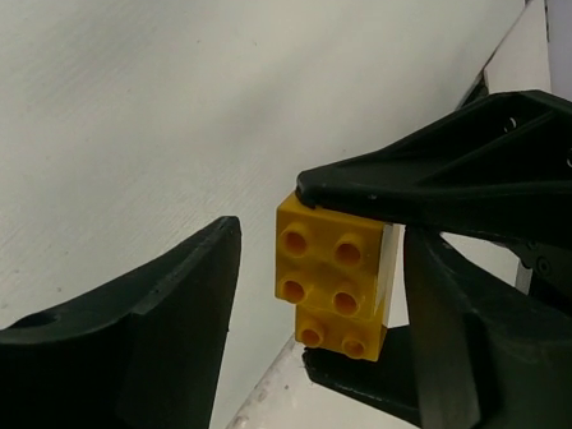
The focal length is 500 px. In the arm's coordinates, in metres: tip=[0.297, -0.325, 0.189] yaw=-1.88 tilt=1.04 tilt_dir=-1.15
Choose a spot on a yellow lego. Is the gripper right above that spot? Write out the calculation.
Yellow lego: at (335, 257)
Going straight down, the gripper lands at: (318, 229)
Error right in the picture ≈ -0.005 m (as if seen from straight overhead; perspective puts the point's pixel right of the landing spot)
Error up in the picture ≈ -0.005 m
Picture right, in the arm's axes = (cos(yaw), sin(yaw)) = (cos(-1.88), sin(-1.88)) = (-0.304, -0.953)
Picture up, in the arm's axes = (-sin(yaw), cos(yaw)) = (0.953, -0.304)
Move = error right · picture right + error up · picture up = -0.005 · (-0.304, -0.953) + (-0.005) · (0.953, -0.304) = (-0.003, 0.006) m
New position = tip + move = (0.297, -0.325) + (-0.003, 0.006) = (0.294, -0.319) m
Length of the move = √((-0.003)² + 0.006²) = 0.007 m
Lined up (within 0.02 m)? 0.007 < 0.02, so yes
